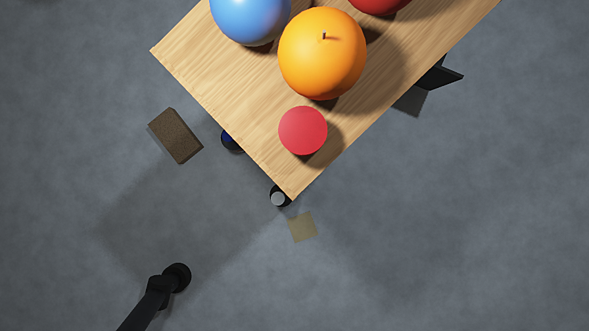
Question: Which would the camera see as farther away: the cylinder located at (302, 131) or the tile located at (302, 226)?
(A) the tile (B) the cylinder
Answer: (A) the tile

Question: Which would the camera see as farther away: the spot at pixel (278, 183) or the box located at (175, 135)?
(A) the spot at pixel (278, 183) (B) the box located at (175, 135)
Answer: (B) the box located at (175, 135)

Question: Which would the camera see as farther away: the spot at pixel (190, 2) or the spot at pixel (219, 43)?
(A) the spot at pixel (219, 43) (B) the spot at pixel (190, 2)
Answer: (B) the spot at pixel (190, 2)

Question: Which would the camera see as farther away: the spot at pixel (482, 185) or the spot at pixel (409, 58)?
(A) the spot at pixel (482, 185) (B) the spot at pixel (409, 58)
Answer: (A) the spot at pixel (482, 185)

